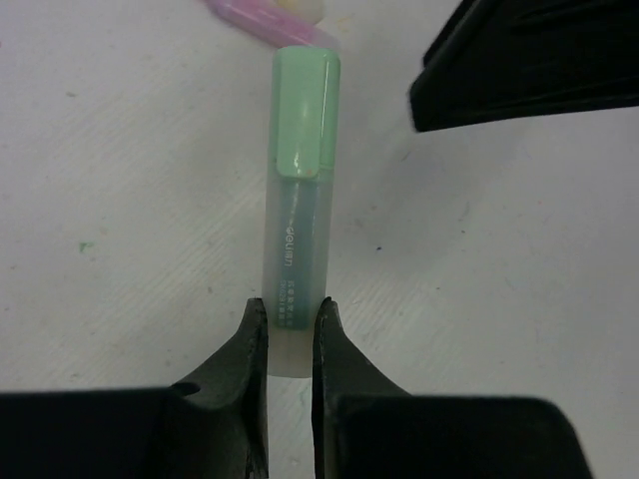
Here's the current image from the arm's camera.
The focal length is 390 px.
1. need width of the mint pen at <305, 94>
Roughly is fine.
The mint pen at <305, 94>: about 2 centimetres.
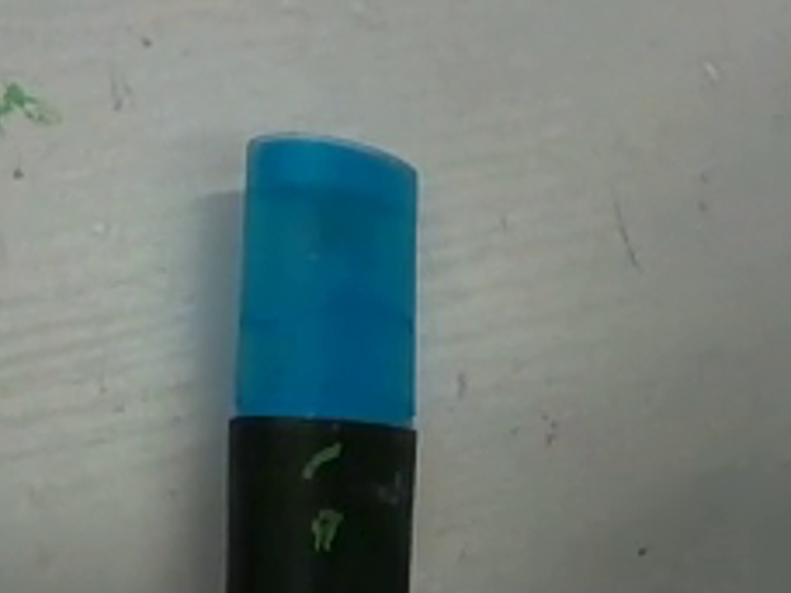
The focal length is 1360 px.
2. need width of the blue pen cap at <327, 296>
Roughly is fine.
The blue pen cap at <327, 296>: about 2 centimetres.
